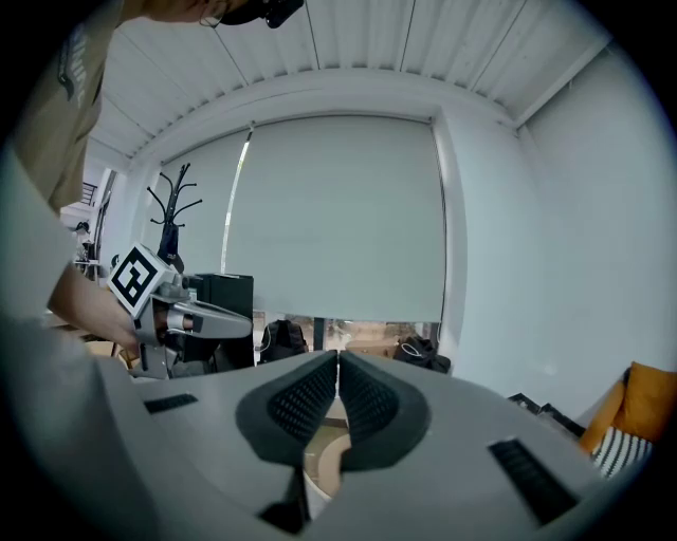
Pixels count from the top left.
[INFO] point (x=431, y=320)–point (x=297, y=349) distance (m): 0.970
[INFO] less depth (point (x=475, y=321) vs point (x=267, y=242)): point (x=475, y=321)
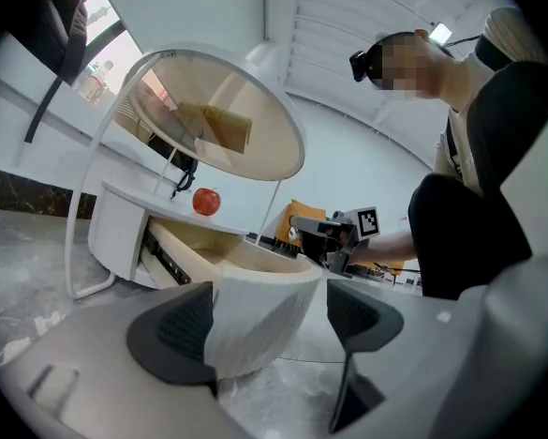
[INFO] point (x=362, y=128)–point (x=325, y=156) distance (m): 1.197
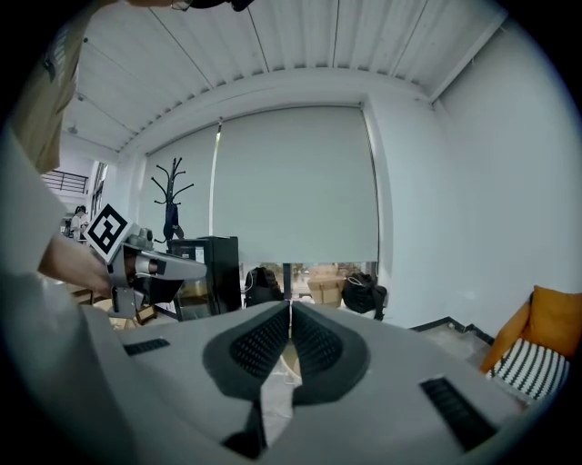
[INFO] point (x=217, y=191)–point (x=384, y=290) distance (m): 1.941
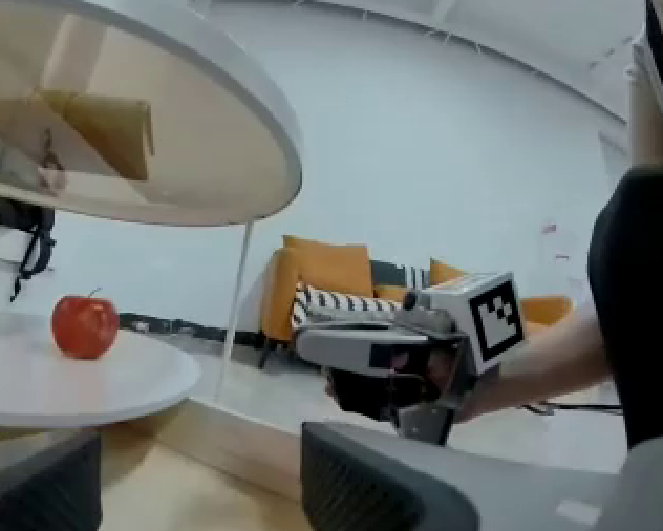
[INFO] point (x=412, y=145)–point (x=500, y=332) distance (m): 2.402
